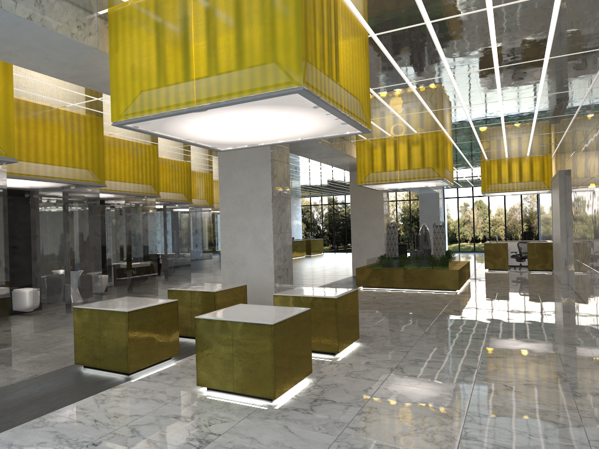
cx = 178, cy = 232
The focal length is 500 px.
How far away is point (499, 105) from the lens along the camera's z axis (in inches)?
575

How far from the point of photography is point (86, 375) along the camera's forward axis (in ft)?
28.6

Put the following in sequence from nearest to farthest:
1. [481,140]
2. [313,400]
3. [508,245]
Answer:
[313,400], [481,140], [508,245]

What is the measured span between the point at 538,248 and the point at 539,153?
477 cm

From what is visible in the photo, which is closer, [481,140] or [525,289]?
[525,289]

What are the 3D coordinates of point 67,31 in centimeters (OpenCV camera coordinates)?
(-161, -295, 733)

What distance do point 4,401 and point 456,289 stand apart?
54.7 feet

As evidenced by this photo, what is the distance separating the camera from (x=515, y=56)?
10.3 meters

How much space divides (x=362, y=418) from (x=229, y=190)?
8536mm

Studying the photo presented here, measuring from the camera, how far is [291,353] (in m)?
7.42

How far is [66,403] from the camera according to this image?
7.28 metres

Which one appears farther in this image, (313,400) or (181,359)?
(181,359)

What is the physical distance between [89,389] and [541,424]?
6112 mm

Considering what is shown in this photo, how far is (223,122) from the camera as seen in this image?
7.80m

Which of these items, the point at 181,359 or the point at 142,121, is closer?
the point at 142,121

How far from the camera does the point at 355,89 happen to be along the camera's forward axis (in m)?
8.05

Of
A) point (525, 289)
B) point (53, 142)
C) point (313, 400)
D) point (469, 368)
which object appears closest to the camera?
point (313, 400)

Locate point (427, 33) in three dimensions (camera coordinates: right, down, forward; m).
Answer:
(4.49, -3.56, 8.94)

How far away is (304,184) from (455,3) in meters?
30.7

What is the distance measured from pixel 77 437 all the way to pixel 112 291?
50.9 feet

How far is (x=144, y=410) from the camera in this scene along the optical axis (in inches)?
272

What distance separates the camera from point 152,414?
265 inches

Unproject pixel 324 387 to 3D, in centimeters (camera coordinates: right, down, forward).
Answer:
(224, 240, 767)
